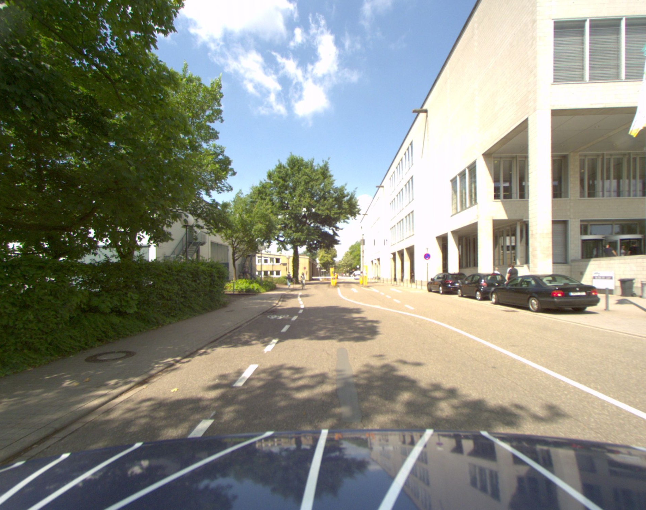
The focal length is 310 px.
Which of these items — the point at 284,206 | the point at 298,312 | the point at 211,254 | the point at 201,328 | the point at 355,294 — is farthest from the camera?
the point at 284,206

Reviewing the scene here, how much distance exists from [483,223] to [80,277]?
20684 millimetres

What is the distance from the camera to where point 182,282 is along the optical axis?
10528mm

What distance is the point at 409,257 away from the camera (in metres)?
41.5

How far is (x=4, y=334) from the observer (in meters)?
4.74

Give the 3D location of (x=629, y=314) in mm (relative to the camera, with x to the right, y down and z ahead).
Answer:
(10871, 2110, 10781)

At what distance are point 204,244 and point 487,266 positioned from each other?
2228 centimetres

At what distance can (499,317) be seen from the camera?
10.9m

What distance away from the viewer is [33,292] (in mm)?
5246

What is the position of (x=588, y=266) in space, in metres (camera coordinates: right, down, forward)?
(15.81, 0.72, 18.28)

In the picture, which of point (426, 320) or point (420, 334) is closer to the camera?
point (420, 334)

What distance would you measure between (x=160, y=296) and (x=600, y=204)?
25.2 meters

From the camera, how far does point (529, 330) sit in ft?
28.1

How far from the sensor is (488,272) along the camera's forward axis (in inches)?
777

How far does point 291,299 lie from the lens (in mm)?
19539

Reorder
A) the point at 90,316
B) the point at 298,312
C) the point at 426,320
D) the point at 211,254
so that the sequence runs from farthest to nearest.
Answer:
1. the point at 211,254
2. the point at 298,312
3. the point at 426,320
4. the point at 90,316

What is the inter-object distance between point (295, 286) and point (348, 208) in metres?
12.4

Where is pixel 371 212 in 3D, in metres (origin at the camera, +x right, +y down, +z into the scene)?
(12.44, -10.73, 79.98)

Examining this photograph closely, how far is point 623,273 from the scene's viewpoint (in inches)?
632

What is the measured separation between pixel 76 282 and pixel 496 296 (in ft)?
49.7

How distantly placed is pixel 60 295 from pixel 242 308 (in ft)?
27.9

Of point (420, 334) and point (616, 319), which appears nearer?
point (420, 334)

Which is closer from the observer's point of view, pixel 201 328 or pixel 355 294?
pixel 201 328
